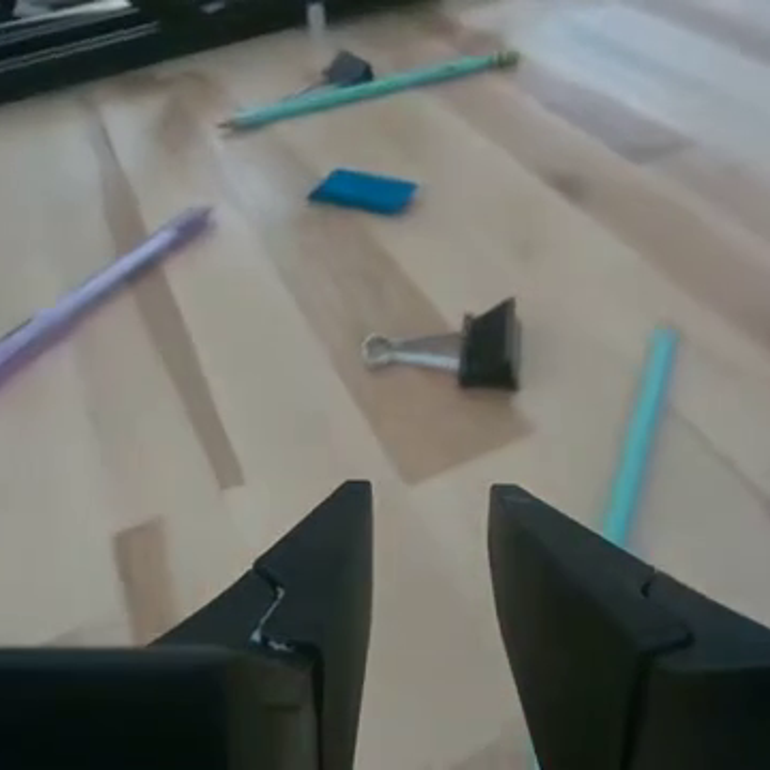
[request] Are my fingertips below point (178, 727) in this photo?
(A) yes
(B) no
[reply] (B) no
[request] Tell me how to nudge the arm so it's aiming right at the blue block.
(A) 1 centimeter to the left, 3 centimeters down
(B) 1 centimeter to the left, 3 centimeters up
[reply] (B) 1 centimeter to the left, 3 centimeters up
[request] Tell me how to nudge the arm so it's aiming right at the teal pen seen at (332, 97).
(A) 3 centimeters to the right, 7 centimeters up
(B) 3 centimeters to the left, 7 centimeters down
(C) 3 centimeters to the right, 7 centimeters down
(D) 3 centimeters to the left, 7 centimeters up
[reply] (D) 3 centimeters to the left, 7 centimeters up
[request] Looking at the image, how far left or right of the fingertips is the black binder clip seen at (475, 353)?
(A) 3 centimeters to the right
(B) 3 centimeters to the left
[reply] (A) 3 centimeters to the right
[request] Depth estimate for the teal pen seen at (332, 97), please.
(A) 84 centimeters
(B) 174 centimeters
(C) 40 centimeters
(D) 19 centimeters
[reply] (C) 40 centimeters
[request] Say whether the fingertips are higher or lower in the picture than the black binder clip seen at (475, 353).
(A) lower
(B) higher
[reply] (A) lower
